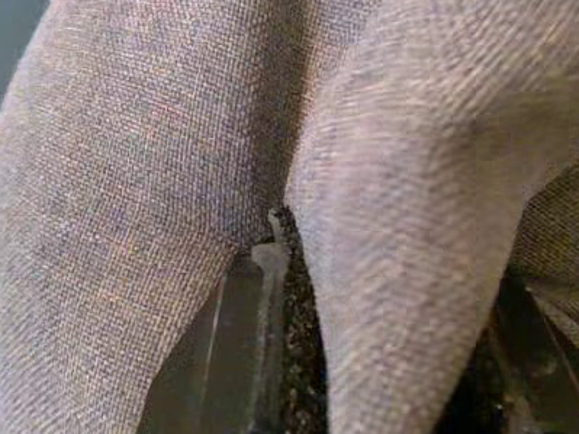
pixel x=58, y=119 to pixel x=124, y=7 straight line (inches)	0.9
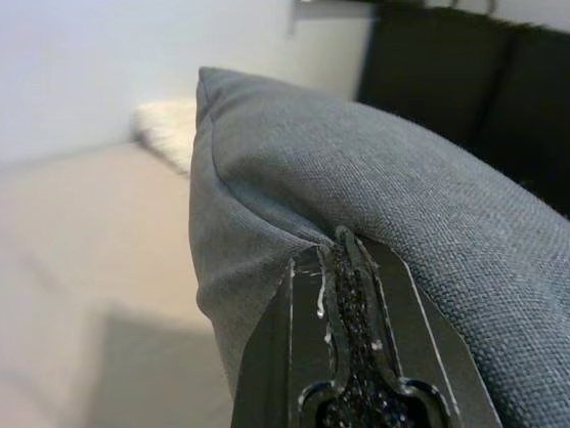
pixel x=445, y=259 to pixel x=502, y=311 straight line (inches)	0.6
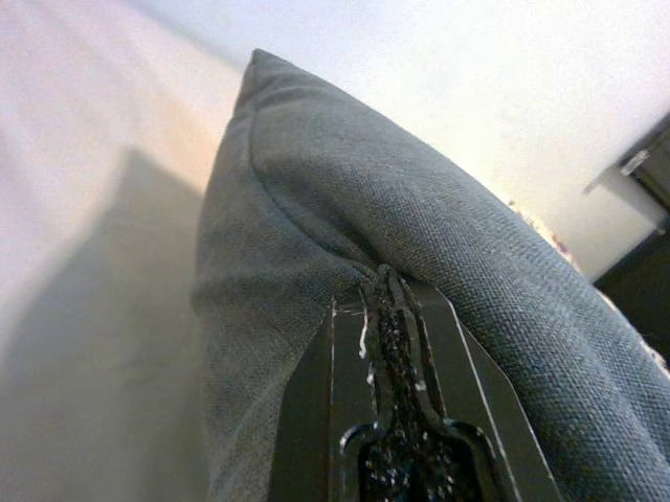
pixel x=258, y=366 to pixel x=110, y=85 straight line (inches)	16.3
